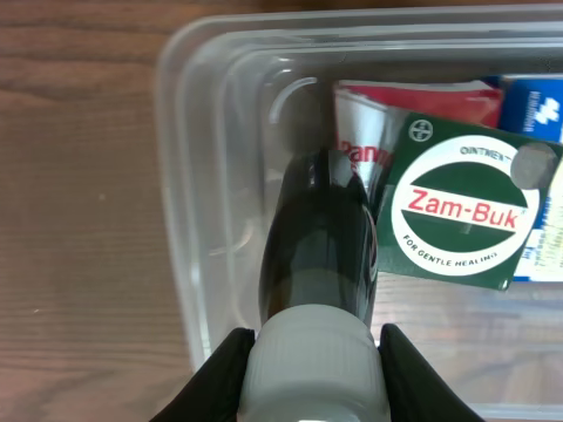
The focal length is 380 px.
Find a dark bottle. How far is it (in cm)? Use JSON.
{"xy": [320, 247], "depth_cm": 10.9}
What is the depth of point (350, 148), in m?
0.163
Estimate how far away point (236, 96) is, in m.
0.199
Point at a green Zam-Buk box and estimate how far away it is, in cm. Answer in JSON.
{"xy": [472, 171], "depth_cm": 13.8}
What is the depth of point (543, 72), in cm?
18.7
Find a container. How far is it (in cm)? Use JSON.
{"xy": [550, 351], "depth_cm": 24.3}
